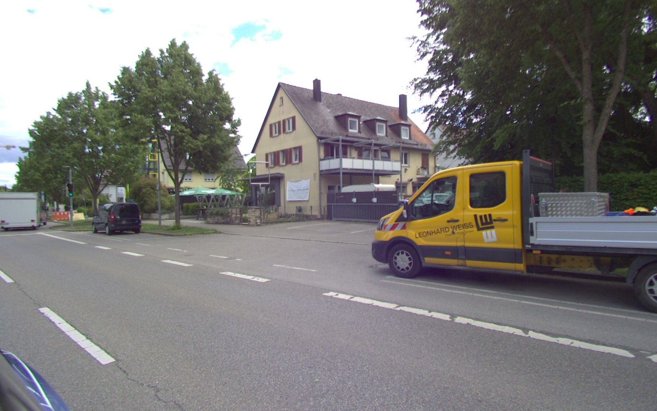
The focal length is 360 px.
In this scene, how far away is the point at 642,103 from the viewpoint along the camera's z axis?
15397mm

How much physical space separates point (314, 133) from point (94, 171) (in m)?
18.6

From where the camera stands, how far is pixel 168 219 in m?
34.2

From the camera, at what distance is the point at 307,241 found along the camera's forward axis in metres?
15.3

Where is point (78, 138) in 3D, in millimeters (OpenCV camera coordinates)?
(-20277, -5266, 29161)

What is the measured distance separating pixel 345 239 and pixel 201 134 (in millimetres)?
10730

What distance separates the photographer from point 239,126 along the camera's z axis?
21790 millimetres

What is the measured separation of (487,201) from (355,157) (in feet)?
81.9

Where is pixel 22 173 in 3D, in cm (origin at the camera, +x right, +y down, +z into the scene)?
(-3864, -386, 4545)

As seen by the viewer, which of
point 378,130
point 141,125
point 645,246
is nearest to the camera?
point 645,246

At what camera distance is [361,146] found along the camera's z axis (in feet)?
103

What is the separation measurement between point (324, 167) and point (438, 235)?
2169cm

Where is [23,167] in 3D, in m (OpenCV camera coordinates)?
(-38.56, -4.62, 45.44)

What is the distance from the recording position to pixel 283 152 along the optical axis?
3299 centimetres

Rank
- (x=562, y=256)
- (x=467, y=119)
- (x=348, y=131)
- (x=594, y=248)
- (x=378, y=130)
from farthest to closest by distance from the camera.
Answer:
(x=378, y=130) > (x=348, y=131) > (x=467, y=119) > (x=562, y=256) > (x=594, y=248)

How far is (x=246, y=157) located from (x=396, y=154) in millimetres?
22009

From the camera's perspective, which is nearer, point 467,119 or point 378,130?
point 467,119

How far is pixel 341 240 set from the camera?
14993mm

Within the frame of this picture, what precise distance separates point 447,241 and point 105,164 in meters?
30.8

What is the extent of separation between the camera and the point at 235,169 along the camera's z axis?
5478 centimetres

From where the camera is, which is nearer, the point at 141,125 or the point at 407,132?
the point at 141,125

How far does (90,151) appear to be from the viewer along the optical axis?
29851 millimetres
